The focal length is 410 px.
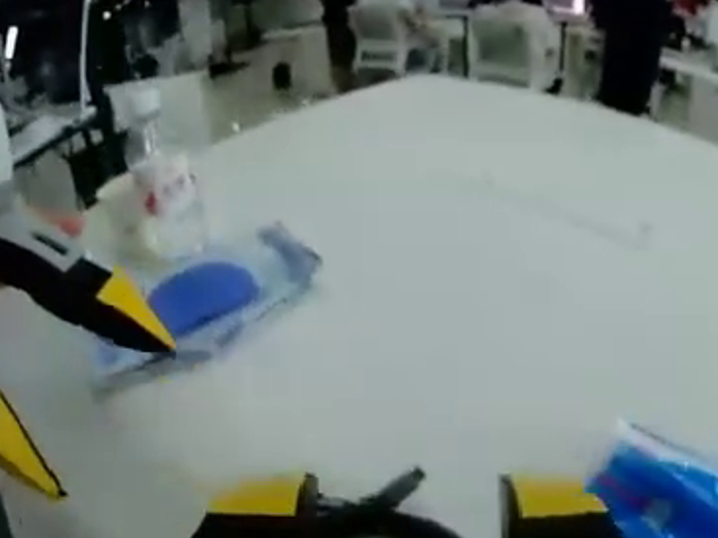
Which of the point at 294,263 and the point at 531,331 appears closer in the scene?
the point at 531,331

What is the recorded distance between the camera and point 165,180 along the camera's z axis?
1.144ft

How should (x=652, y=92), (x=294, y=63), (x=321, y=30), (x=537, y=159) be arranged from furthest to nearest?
(x=294, y=63) > (x=321, y=30) > (x=652, y=92) > (x=537, y=159)

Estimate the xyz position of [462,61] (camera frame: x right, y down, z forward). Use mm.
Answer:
(885, -1893, 3344)

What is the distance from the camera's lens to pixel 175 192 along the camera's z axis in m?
0.359

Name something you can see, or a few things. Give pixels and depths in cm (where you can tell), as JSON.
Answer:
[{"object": "blue packet", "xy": [687, 511], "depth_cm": 12.8}, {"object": "small bottle", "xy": [167, 192], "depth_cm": 35.4}, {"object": "clear packet", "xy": [206, 302]}]

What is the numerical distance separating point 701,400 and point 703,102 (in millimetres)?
2926

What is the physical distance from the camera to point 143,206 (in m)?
0.362

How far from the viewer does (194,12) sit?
422.7 centimetres

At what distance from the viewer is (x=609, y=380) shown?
23.8 centimetres

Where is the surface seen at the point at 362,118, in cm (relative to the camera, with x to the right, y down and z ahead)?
(0.3, -29.0, 76.5)

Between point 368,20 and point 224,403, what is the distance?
10.339ft

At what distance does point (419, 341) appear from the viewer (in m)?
0.290

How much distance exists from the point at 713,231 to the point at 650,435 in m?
0.342

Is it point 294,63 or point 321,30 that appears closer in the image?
point 321,30

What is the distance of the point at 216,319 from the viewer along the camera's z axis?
12.86 inches

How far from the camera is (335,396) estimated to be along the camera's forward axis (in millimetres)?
260

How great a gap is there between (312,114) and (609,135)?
0.590 m
